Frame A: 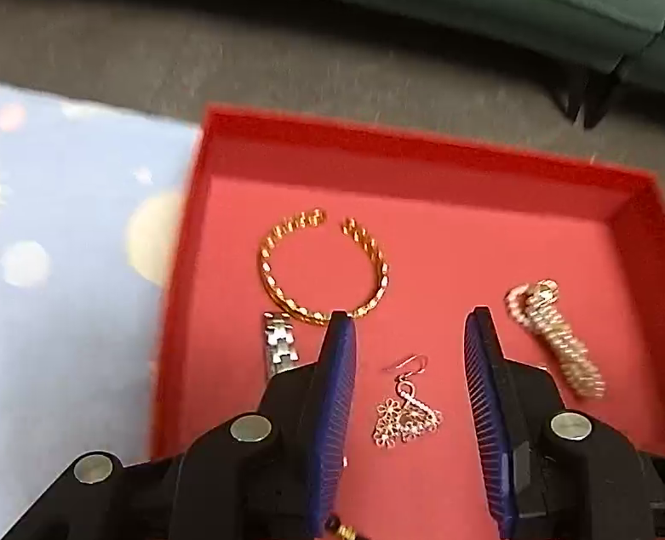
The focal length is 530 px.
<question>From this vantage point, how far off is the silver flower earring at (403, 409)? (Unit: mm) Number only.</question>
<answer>217</answer>
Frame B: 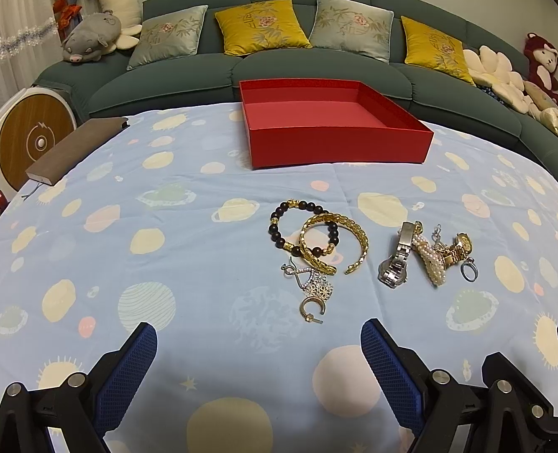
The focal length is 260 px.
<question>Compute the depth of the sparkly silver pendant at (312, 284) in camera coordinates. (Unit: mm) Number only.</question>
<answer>187</answer>
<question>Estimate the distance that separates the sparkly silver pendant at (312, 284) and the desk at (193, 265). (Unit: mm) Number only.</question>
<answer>95</answer>
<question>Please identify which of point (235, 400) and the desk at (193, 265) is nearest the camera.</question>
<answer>point (235, 400)</answer>
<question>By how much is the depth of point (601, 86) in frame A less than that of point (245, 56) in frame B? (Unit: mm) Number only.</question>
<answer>176</answer>
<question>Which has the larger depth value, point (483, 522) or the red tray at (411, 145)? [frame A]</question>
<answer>red tray at (411, 145)</answer>
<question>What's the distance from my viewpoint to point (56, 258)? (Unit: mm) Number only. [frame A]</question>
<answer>222</answer>
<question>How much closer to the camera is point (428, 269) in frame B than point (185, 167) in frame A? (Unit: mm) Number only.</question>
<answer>68</answer>
